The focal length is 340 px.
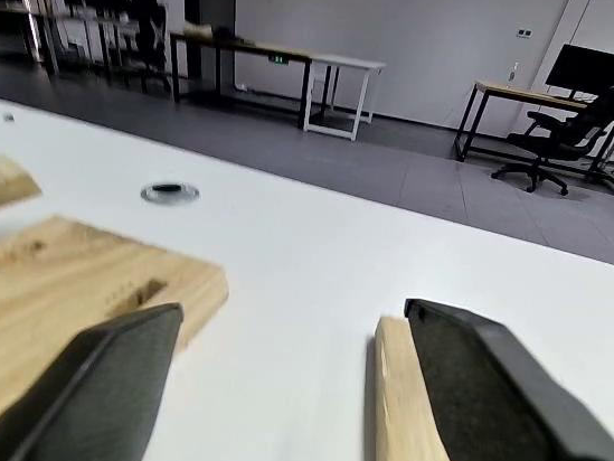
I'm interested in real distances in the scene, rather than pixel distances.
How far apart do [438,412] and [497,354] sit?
2.6 cm

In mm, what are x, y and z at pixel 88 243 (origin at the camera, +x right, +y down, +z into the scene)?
(-135, 8, 212)

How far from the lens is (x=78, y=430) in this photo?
5.3 cm

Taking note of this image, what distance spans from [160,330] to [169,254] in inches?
5.50

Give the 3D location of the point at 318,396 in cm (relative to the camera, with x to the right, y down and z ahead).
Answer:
(0.6, 8.6, 16.7)

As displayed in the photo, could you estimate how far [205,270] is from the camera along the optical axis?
206mm

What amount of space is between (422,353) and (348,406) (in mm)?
93

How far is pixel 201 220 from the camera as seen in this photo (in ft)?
0.999

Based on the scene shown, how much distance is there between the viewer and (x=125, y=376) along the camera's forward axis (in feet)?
0.221

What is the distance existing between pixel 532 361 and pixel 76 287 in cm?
20.3

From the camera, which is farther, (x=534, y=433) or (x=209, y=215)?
(x=209, y=215)

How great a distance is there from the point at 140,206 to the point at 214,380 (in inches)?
7.93

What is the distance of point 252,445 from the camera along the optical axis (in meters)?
0.143

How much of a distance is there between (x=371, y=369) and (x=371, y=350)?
0.046 ft

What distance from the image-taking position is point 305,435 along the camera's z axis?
0.148m

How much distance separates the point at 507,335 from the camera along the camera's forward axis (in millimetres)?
65

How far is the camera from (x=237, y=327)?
201 millimetres

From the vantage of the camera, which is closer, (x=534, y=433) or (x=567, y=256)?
(x=534, y=433)

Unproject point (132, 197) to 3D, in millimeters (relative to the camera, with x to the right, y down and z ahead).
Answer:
(-163, -30, 323)

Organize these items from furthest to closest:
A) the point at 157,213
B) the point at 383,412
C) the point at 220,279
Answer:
the point at 157,213 → the point at 220,279 → the point at 383,412

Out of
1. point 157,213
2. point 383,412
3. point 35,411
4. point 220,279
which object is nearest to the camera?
point 35,411

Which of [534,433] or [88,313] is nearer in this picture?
[534,433]

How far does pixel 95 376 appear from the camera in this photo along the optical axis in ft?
0.192
